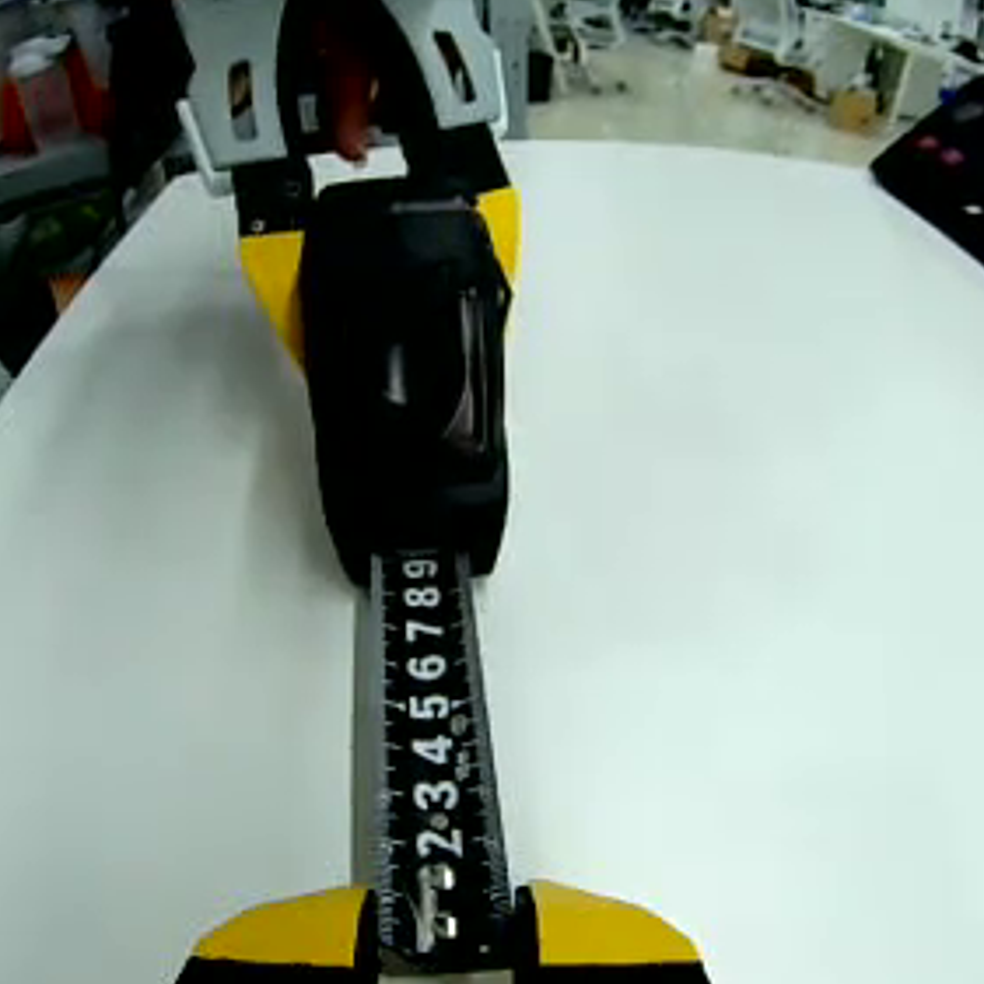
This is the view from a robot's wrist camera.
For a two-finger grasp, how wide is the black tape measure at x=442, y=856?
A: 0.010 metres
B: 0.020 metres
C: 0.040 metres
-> B
